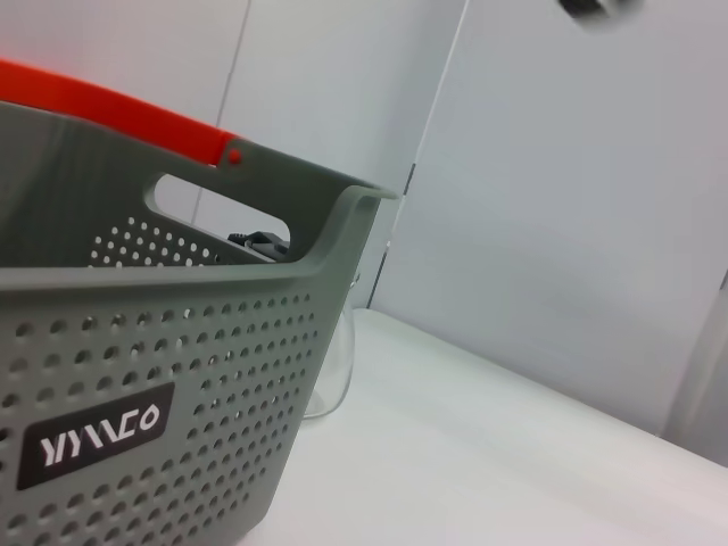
[INFO] the surface at (430,511) depth (from camera): 449 millimetres
[INFO] the surface at (342,385) camera depth: 590 millimetres
[INFO] measured depth of the surface at (323,320): 333 millimetres
[INFO] the surface at (75,329) range from camera: 195 millimetres
[INFO] deeper object, the surface at (726,433) vs the surface at (439,332): The surface at (439,332)
[INFO] the surface at (446,362) range from camera: 802 millimetres
